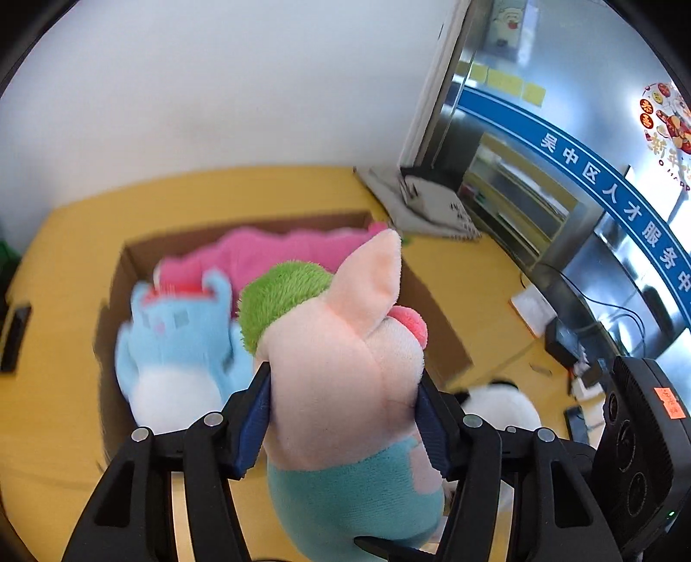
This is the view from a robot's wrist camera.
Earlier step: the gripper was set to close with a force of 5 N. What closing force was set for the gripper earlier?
5 N

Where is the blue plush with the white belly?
It is in the cardboard box, next to a bright pink plush.

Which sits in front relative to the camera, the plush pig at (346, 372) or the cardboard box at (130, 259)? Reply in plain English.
Between the plush pig at (346, 372) and the cardboard box at (130, 259), the lens is nearest to the plush pig.

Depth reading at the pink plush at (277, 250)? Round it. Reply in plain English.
The pink plush at (277, 250) has a depth from the camera of 33 cm.

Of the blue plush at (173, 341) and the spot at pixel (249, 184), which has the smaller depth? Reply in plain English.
The blue plush at (173, 341) and the spot at pixel (249, 184) differ in depth, and the closer of them is the blue plush at (173, 341).

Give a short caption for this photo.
Gripper holding a plush toy above a table

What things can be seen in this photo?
Several plush toys, a cardboard box, a yellow table, a folded grey cloth item, a black gripper and a blue sign with white Chinese characters.

